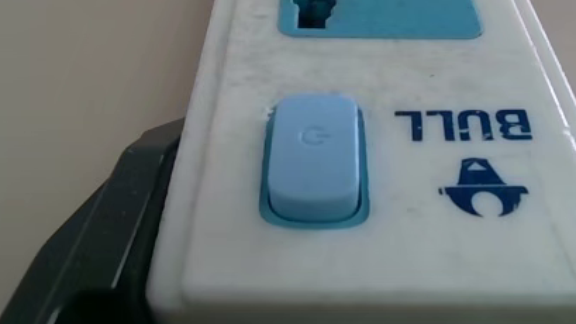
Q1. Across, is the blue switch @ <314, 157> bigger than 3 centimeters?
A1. No.

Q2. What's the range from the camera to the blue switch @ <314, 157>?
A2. The blue switch @ <314, 157> sits about 0.065 meters away.

